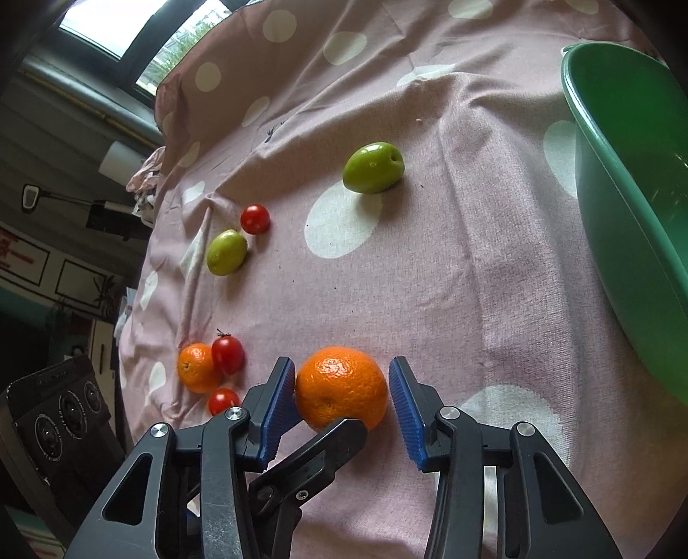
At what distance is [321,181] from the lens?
0.216 metres

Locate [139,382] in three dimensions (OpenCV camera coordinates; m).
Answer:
(-0.321, 0.137, 0.310)

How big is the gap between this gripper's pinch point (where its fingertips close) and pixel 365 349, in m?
0.024

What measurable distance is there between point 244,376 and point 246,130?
38.5 centimetres

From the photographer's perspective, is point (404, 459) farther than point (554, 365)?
Yes

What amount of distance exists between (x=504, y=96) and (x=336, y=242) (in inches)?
6.33

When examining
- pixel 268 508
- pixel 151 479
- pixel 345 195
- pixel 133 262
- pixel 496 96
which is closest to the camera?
pixel 151 479

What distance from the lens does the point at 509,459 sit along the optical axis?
0.061 meters

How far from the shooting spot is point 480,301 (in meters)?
0.109

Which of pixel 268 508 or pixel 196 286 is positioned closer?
pixel 268 508

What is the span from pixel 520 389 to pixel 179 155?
69.1 centimetres

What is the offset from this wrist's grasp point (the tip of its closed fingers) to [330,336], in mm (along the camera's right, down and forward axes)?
(-9, -11, 37)

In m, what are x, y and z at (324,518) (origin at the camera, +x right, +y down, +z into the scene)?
(-0.009, 0.109, 0.096)

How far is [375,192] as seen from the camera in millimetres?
175

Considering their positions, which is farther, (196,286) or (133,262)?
(133,262)

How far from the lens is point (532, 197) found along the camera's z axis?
92 millimetres

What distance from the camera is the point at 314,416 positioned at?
0.107 meters

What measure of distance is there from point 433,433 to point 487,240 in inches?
3.46

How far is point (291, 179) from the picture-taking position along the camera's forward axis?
0.754 feet

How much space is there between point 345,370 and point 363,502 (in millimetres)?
74

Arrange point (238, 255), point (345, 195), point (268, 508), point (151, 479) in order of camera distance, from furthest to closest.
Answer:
point (238, 255)
point (345, 195)
point (268, 508)
point (151, 479)

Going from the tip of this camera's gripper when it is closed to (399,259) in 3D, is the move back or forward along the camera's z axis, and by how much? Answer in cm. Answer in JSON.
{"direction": "forward", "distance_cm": 2.6}

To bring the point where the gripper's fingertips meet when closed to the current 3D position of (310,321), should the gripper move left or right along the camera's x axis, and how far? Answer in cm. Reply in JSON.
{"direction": "left", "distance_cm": 2.3}

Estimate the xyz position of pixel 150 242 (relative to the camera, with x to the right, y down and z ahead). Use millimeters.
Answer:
(-393, -107, 429)

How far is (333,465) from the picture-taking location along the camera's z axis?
0.086m

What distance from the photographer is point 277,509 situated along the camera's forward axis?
2.58 inches

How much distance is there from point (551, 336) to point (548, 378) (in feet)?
0.051
